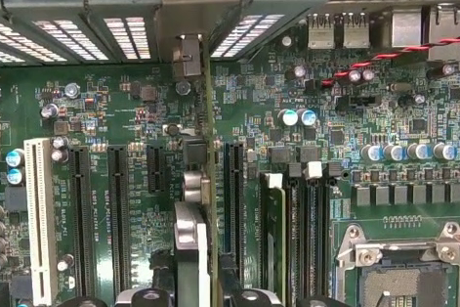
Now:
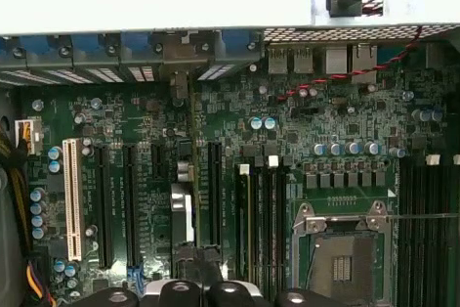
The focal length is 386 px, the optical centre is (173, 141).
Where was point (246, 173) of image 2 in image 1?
[278, 186]
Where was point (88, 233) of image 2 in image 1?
[60, 266]
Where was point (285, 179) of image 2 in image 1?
[328, 193]
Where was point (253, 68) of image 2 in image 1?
[287, 42]
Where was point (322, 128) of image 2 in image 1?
[377, 125]
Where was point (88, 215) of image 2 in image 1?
[62, 241]
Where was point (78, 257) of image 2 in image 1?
[47, 300]
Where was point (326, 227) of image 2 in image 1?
[382, 257]
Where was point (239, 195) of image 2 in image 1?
[267, 214]
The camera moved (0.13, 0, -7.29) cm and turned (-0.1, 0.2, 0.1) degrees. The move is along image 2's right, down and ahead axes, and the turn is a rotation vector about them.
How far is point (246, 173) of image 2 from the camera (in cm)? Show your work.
In image 1: (278, 186)
Lens distortion: small
Corrected for the turn = (278, 186) rotated by (0.1, -0.2, -0.1) degrees = (277, 185)
Disparity in x = 277 - 246 = 31 px
Pixels from centre = 277 - 173 = 104 px
Depth = (focal length * move right - pixels from centre * move ahead) / disparity = (386 * 0.13 - 104 * (-7.29)) / 31 = (50.18 - (-758.16)) / 31 = 808.34 / 31 = 26.1 cm
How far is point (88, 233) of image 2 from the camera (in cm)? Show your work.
In image 1: (60, 266)
Lens distortion: small
Corrected for the turn = (60, 266) rotated by (0.1, -0.2, -0.1) degrees = (59, 266)
Disparity in y = 266 - 233 = 33 px
Pixels from centre = 266 - 141 = 125 px
Depth = (focal length * move down - pixels from centre * move ahead) / disparity = (386 * 0 - 125 * (-7.29)) / 33 = (0 - (-911.25)) / 33 = 911.25 / 33 = 27.6 cm
